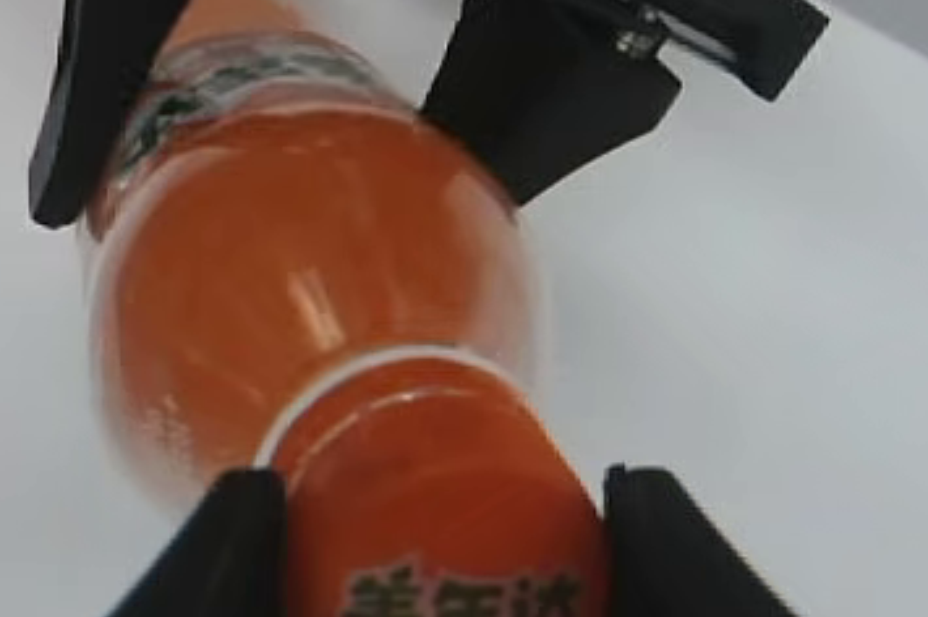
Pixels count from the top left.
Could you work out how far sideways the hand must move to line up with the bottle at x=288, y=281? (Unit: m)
Left: 0.018 m
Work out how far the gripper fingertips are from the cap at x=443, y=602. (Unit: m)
0.011 m
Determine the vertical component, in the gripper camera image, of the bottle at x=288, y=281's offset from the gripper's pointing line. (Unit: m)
Up: 0.016 m
